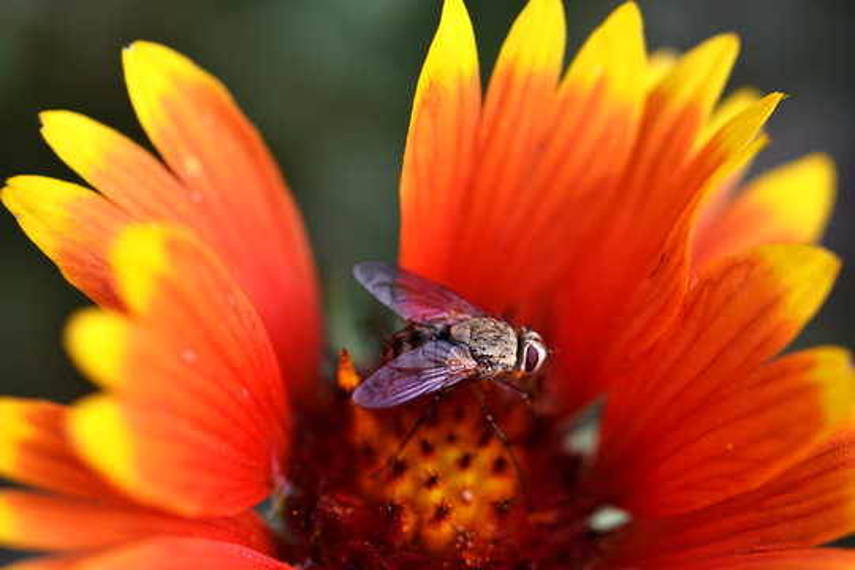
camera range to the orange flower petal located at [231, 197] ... 0.069 m
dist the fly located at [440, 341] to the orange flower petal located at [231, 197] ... 0.012 m
